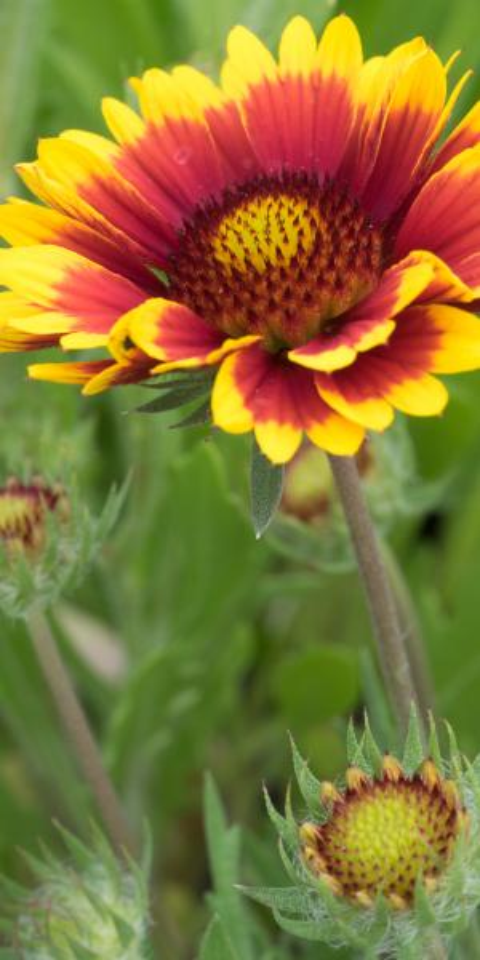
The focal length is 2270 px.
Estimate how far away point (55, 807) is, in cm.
44.8
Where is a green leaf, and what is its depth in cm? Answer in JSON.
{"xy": [224, 871], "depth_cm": 34.0}
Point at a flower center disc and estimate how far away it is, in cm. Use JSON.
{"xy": [277, 260], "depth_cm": 31.0}
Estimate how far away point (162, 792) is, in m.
0.436
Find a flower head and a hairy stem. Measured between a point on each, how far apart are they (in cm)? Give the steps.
Flower head: at (386, 834), depth ≈ 27.4 cm
Hairy stem: at (375, 588), depth ≈ 29.9 cm
Gap across the image ≈ 2.9 cm
Depth gap = 29.9 − 27.4 = 2.5 cm
Distance = √(gap across the image² + depth gap²) = √(2.9² + 2.5²) = 3.8 cm
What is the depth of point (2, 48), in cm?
43.4
